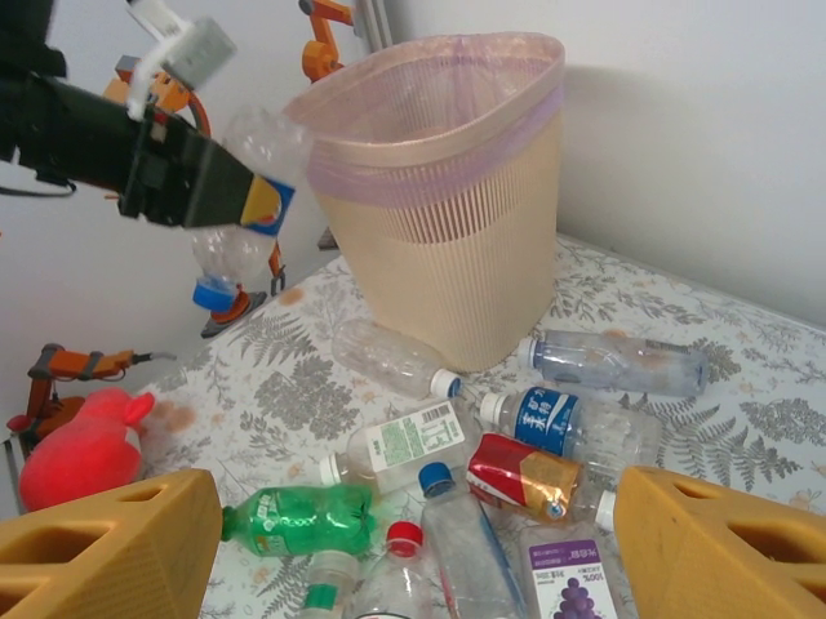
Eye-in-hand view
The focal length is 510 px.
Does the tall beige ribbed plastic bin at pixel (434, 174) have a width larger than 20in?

No.

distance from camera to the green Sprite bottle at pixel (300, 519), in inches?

Somewhere near 17.6in.

